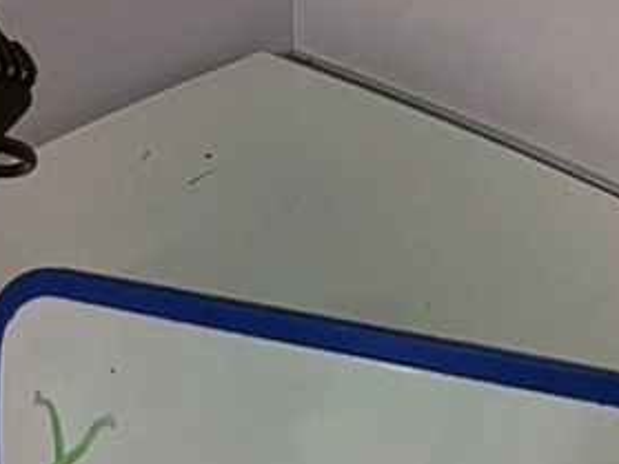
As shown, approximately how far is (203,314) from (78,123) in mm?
558

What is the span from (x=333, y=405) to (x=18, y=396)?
0.073 meters

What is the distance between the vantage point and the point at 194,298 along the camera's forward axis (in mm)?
143

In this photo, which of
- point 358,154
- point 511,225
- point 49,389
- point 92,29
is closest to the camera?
point 49,389

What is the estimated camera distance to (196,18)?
69.2 cm

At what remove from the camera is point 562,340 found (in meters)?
0.404

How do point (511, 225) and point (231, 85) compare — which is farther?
point (231, 85)

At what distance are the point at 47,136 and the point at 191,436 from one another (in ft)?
1.812

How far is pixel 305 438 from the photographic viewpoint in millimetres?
134

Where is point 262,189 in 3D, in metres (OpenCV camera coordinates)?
(-0.033, -0.030, 0.542)

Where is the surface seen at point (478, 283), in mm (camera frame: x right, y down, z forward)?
(100, 30, 447)

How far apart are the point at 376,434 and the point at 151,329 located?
48 millimetres

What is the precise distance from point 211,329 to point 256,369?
11 mm

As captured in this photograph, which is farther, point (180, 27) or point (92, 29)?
point (180, 27)

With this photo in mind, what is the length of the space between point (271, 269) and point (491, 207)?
159 mm

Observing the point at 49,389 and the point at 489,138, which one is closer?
the point at 49,389

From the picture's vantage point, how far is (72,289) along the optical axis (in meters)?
0.152

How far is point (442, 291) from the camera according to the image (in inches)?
17.46

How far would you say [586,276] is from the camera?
0.449m

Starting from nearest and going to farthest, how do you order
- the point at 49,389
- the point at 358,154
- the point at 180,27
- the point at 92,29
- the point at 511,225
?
the point at 49,389 < the point at 511,225 < the point at 358,154 < the point at 92,29 < the point at 180,27

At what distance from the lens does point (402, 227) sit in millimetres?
499

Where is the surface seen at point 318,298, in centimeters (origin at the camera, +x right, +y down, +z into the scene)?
(0.5, 3.9, 44.4)

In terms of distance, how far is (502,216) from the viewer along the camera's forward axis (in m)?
0.504
